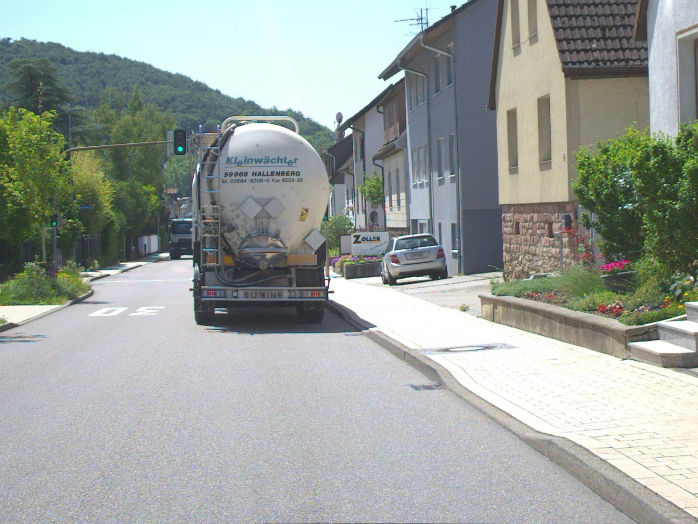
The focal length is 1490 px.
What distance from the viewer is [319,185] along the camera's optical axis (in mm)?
26785

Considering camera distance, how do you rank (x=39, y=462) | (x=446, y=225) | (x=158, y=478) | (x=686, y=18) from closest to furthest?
(x=158, y=478), (x=39, y=462), (x=686, y=18), (x=446, y=225)

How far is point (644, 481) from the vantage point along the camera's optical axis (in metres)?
8.47

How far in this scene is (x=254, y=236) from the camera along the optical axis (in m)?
26.7

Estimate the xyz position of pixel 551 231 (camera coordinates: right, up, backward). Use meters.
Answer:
(4.45, 0.67, -32.86)

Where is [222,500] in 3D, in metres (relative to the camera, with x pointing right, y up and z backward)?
(-0.74, -1.39, -8.79)

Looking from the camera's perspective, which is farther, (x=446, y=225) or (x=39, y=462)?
(x=446, y=225)

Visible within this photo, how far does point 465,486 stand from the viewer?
9.26 meters

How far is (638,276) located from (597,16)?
38.4ft

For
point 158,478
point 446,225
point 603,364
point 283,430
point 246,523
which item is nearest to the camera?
point 246,523

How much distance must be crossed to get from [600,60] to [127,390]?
16.1 m

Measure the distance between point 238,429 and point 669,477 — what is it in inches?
175

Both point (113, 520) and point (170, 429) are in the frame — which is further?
point (170, 429)

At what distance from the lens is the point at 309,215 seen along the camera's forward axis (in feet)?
87.9

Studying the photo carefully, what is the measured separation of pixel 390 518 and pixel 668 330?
26.4 feet

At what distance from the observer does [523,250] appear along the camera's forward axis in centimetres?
3645

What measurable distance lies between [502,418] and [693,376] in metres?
2.19

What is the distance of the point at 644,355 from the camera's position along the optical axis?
1574cm

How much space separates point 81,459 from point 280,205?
16272 millimetres

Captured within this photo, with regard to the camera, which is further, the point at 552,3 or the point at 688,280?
the point at 552,3

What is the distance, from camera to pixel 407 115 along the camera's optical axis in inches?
2443

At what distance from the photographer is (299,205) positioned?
87.4 feet

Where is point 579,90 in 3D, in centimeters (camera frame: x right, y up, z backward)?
(453, 336, -2934)
